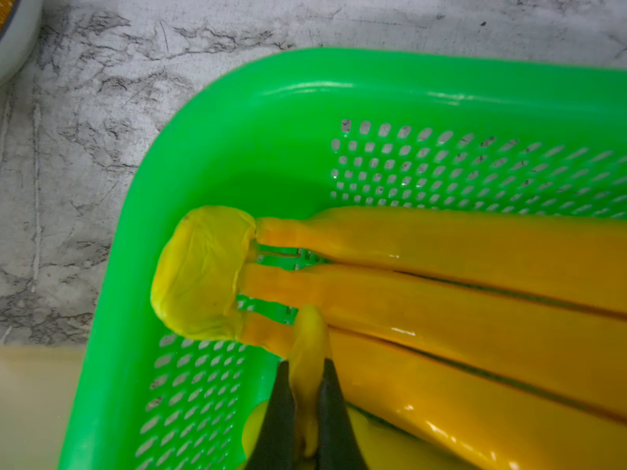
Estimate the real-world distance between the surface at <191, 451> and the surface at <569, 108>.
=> About 20.3 cm
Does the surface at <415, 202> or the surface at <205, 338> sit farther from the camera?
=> The surface at <415, 202>
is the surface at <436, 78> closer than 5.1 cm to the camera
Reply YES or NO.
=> NO
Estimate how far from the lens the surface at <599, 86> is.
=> About 8.0 cm
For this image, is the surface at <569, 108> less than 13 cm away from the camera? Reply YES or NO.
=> YES
